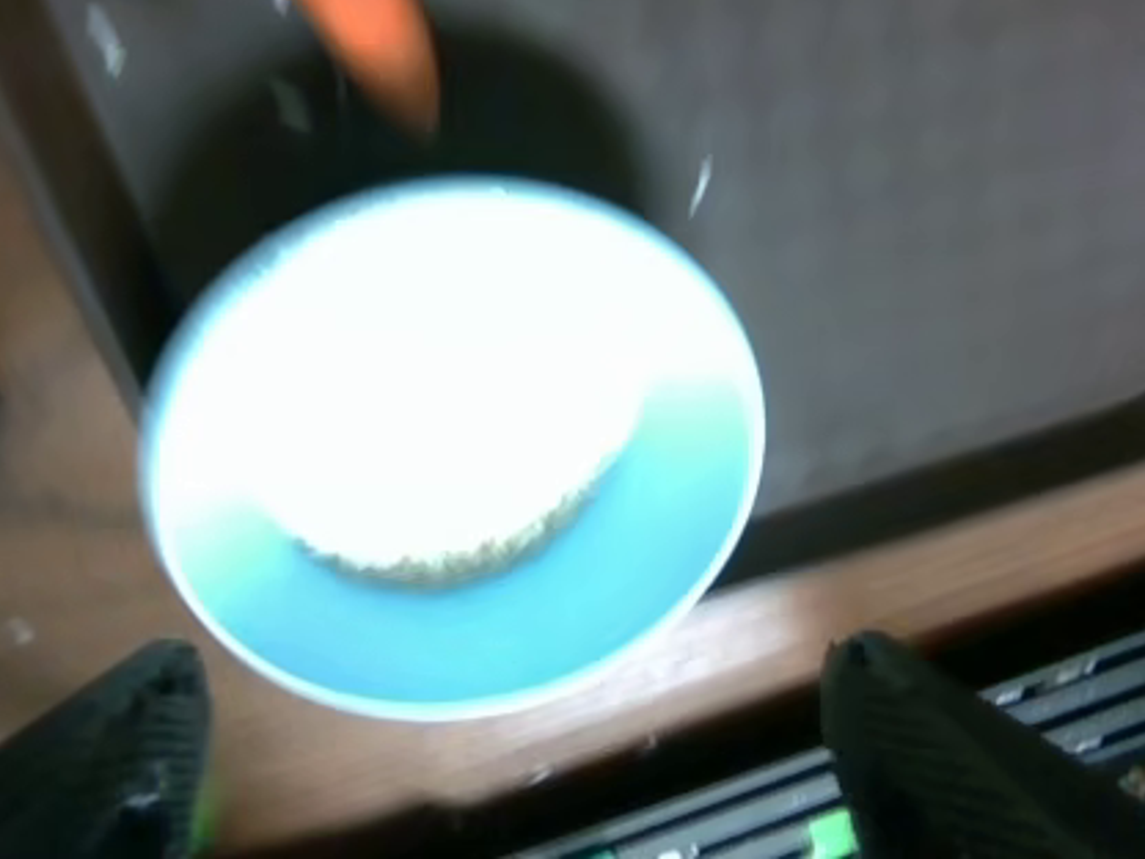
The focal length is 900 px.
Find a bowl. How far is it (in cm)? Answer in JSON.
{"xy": [422, 653], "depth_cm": 21.1}
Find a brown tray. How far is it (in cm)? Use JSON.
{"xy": [1022, 262], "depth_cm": 23.2}
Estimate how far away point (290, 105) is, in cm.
18.1
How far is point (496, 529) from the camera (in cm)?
22.5
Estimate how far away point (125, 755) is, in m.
0.079
